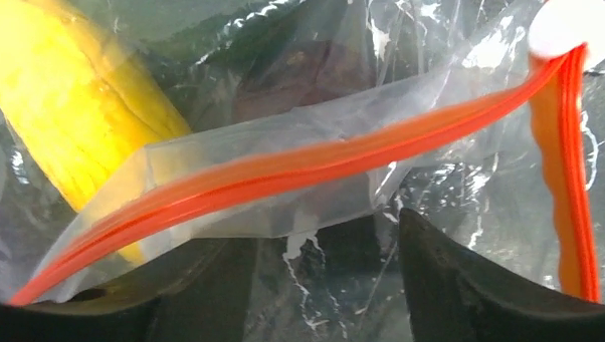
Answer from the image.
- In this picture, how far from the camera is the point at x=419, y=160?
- Approximately 16.6 cm.
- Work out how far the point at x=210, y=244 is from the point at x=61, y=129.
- approx 7.0 cm
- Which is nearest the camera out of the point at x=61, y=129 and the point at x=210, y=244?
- the point at x=210, y=244
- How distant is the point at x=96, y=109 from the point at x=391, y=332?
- Looks like 14.0 cm.
